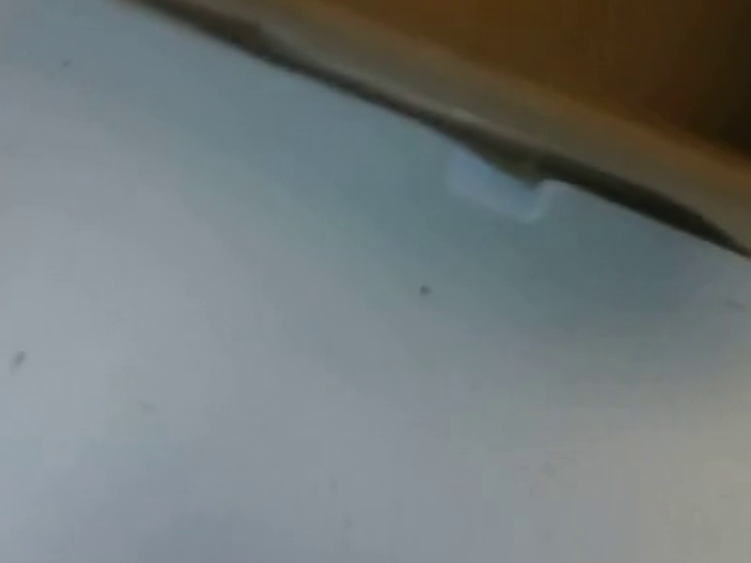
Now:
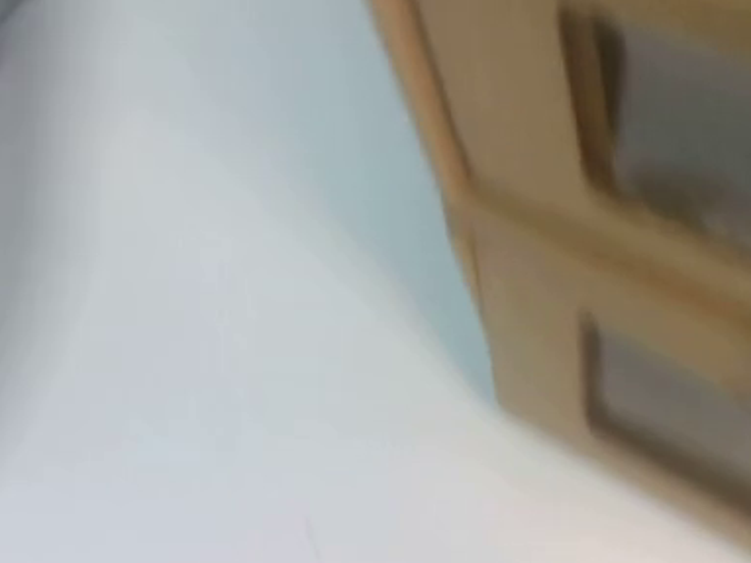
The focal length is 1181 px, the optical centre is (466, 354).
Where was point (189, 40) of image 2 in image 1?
out of view
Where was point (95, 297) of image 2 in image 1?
out of view
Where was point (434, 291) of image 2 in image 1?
out of view
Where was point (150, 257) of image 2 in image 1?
out of view
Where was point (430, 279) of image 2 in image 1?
out of view
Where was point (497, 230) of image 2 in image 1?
out of view
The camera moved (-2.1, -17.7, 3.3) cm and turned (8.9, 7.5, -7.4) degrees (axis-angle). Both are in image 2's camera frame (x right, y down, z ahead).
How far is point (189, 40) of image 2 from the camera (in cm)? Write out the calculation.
Same point in image 1: out of view, so can't triangulate
Depth by eye ≈ 68.4 cm
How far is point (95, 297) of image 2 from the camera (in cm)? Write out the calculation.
Same point in image 1: out of view, so can't triangulate
Depth by eye ≈ 60.0 cm
